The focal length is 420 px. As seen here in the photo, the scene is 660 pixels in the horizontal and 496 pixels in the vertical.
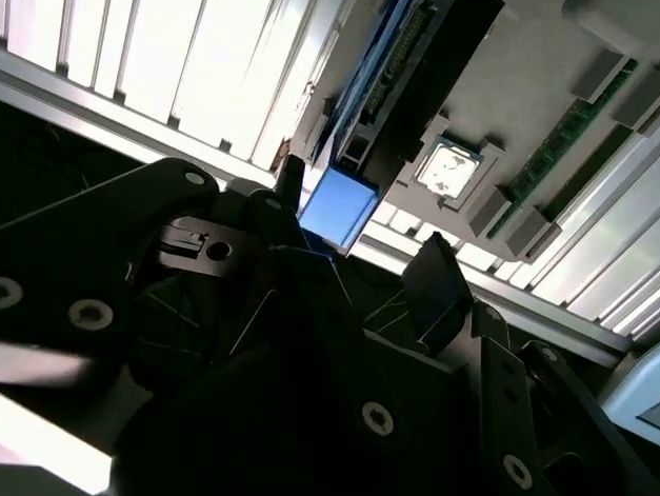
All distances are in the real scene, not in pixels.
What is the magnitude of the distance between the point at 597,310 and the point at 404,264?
0.601 feet

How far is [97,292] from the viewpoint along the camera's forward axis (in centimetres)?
6.5

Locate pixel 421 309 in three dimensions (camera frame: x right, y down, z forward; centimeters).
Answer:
(2.9, 1.9, 13.2)

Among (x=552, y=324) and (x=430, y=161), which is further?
(x=552, y=324)

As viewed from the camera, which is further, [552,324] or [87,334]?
[552,324]

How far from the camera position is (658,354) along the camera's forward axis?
354mm

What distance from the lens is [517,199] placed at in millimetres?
288

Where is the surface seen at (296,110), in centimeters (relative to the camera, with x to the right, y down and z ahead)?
(-2.4, -9.7, 29.3)

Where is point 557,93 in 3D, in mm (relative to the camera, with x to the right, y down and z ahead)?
(150, -102, 272)

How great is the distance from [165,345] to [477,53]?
157.6 cm

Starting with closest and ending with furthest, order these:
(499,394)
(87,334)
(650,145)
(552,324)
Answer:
(87,334)
(499,394)
(650,145)
(552,324)

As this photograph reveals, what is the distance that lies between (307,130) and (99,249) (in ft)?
0.773

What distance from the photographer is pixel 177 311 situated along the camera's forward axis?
147.5 centimetres

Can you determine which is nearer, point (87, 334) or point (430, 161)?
point (87, 334)

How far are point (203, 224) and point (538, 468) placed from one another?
83 mm

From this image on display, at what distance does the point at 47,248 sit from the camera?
0.067 metres

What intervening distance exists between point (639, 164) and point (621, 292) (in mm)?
119

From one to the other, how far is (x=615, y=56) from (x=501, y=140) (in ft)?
0.254

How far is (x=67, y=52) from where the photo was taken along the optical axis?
277 mm

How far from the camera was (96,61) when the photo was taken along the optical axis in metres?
0.279

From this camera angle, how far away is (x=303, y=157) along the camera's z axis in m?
0.299

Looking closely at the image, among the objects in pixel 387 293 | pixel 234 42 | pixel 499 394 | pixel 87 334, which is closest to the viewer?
pixel 87 334

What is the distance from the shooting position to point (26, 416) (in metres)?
0.058
